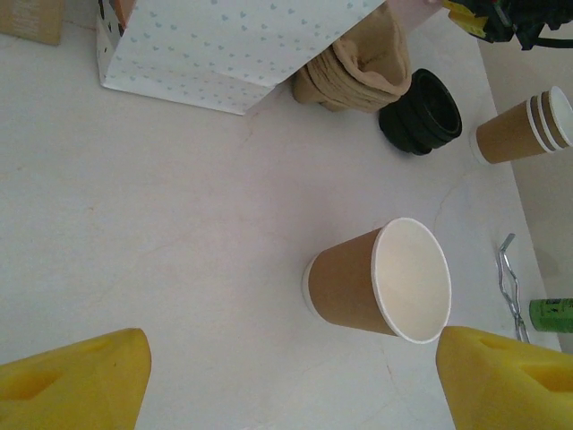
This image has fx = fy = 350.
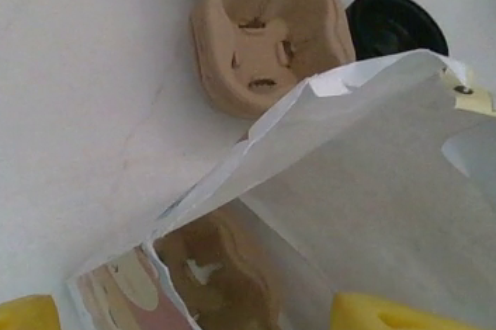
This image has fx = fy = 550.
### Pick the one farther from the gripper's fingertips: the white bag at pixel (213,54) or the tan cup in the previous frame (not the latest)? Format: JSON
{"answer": "tan cup"}

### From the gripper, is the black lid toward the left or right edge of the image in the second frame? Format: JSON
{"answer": "right"}

